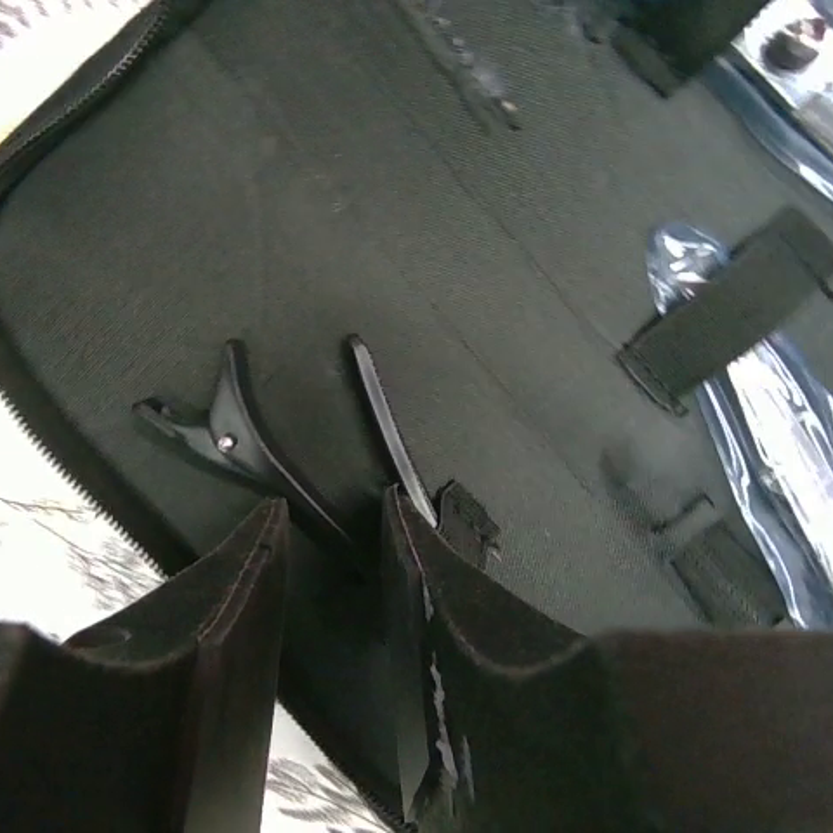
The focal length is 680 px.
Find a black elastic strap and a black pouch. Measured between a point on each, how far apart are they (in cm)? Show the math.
Black elastic strap: at (790, 261), depth ≈ 14.6 cm
Black pouch: at (275, 174), depth ≈ 15.3 cm
Gap across the image ≈ 11.4 cm
Depth gap = 15.3 - 14.6 = 0.7 cm
Total distance = sqrt(gap across the image^2 + depth gap^2) = sqrt(11.4^2 + 0.7^2) = 11.4 cm
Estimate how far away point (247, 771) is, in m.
0.09
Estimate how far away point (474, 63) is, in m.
0.15
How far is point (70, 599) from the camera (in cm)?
16.7
